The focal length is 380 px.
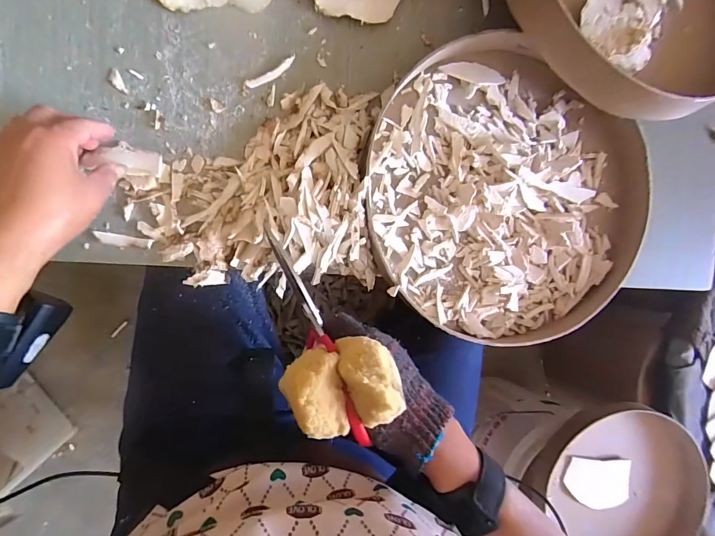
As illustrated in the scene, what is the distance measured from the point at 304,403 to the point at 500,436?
1.991ft

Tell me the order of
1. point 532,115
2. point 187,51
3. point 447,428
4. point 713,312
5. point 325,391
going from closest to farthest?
point 325,391
point 447,428
point 187,51
point 532,115
point 713,312

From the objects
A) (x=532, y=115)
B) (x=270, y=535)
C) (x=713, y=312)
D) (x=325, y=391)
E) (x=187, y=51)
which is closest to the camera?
(x=270, y=535)

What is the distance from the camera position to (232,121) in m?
0.365

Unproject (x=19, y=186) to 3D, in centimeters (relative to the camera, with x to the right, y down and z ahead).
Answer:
(-22.6, -5.4, 25.1)

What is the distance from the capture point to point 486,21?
401mm

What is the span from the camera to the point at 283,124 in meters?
0.369

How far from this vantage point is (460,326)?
1.306 ft

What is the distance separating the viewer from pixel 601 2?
0.360 metres

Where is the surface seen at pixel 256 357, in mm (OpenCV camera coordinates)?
(-109, 96, 406)

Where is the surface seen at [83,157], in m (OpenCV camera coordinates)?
(-0.250, -0.101, 0.342)

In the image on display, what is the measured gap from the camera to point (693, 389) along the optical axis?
0.660m

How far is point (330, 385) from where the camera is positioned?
0.255 m

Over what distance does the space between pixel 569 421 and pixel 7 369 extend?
72.2 centimetres

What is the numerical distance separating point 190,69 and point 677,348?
0.849 meters

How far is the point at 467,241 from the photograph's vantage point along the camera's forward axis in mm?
402

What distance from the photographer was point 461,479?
0.905ft

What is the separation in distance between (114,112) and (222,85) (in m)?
0.100

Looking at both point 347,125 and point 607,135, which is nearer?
point 347,125

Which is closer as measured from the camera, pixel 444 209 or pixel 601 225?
pixel 444 209

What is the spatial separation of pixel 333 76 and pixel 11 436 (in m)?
0.852

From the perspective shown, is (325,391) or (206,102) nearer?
(325,391)

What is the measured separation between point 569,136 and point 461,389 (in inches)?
12.20
